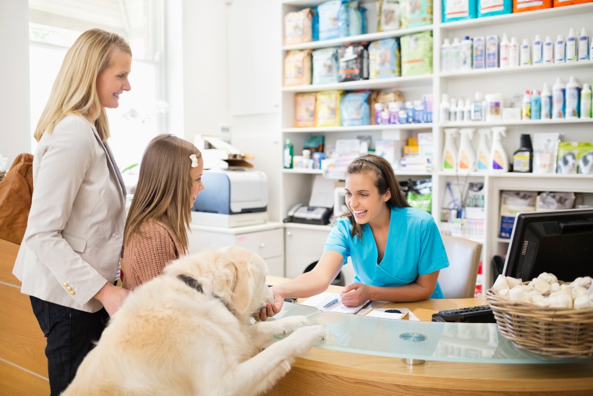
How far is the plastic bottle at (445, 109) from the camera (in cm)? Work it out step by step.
Edge pixels: (444, 93), (444, 122)
Actual size ≈ 21.6 cm
Size in pixels = 122 - 93 = 29 px
Focal length ≈ 480 px
Depth = focal length * actual size / size in pixels = 480 * 21.6 / 29 = 357.5 cm
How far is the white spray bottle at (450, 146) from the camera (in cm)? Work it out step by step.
Edge pixels: (451, 128), (449, 170)
Actual size ≈ 31.7 cm
Size in pixels = sqrt((451 - 449)^2 + (170 - 128)^2) = 42 px
Depth = focal length * actual size / size in pixels = 480 * 31.7 / 42 = 362.3 cm
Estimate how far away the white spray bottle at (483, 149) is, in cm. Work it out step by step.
Edge pixels: (484, 129), (482, 170)
Actual size ≈ 31.0 cm
Size in pixels = sqrt((484 - 482)^2 + (170 - 129)^2) = 41 px
Depth = focal length * actual size / size in pixels = 480 * 31.0 / 41 = 362.9 cm
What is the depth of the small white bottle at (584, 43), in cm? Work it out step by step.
Edge pixels: (583, 27), (583, 59)
Actual size ≈ 20.9 cm
Size in pixels = 59 - 27 = 32 px
Depth = focal length * actual size / size in pixels = 480 * 20.9 / 32 = 313.5 cm
